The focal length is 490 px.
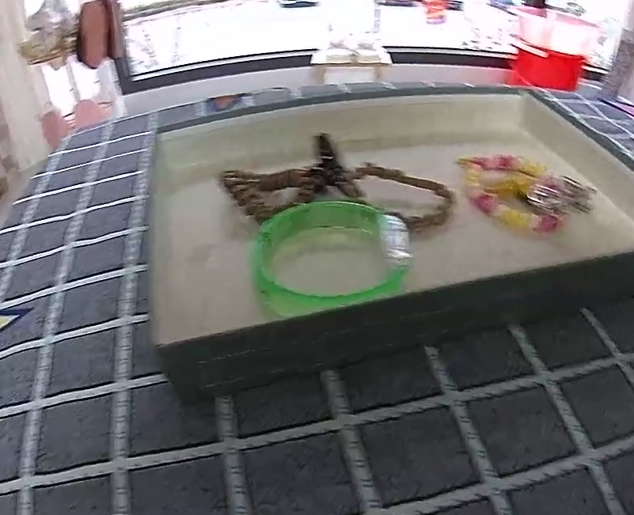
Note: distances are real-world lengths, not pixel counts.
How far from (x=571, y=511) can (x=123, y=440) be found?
0.169 m

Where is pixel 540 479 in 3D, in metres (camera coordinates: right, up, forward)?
(0.079, -0.075, 0.145)

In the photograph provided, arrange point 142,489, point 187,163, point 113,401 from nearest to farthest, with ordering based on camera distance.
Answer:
point 142,489
point 113,401
point 187,163

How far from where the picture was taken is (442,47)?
6.474 ft

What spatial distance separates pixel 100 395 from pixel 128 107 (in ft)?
6.574

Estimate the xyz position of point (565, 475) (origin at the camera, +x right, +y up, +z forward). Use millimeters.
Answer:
(90, -74, 146)

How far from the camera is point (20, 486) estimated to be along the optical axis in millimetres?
152

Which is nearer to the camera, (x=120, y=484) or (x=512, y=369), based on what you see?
(x=120, y=484)

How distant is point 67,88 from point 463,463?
193.6 cm

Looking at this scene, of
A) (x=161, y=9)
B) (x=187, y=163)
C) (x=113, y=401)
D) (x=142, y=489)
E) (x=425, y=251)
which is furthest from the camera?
(x=161, y=9)

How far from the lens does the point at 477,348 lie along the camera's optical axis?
195 millimetres

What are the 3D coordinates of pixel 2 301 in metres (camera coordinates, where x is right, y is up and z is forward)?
(-0.182, -0.014, 0.242)

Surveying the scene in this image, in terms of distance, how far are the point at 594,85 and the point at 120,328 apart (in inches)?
91.86

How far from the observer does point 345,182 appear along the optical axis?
0.872 ft

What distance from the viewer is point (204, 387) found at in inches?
6.88

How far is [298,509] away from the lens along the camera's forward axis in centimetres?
14.4

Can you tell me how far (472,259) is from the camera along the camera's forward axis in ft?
0.775

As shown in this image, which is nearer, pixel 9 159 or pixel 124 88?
pixel 9 159

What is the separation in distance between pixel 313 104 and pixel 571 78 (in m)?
1.805

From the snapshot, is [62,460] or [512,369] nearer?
[62,460]

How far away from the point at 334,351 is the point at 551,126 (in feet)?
0.912

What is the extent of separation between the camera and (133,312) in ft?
0.733

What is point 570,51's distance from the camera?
163.2cm
